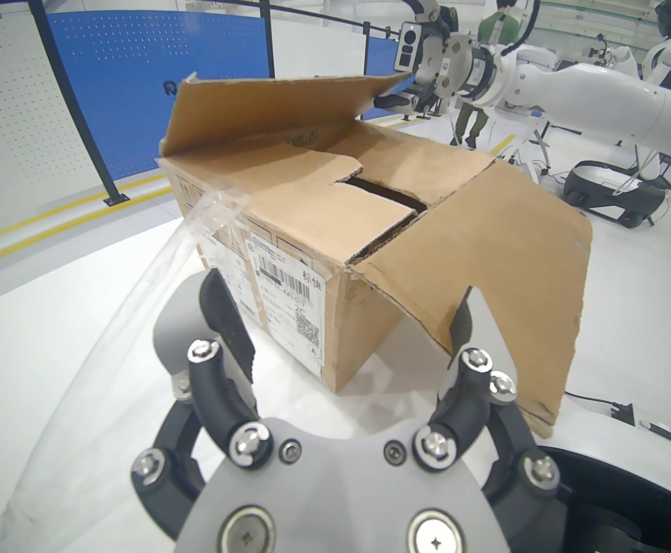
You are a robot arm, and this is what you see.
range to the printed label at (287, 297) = 0.198 m
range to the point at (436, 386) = 0.254 m
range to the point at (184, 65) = 1.597 m
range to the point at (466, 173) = 0.291 m
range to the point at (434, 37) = 0.282 m
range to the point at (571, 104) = 0.321 m
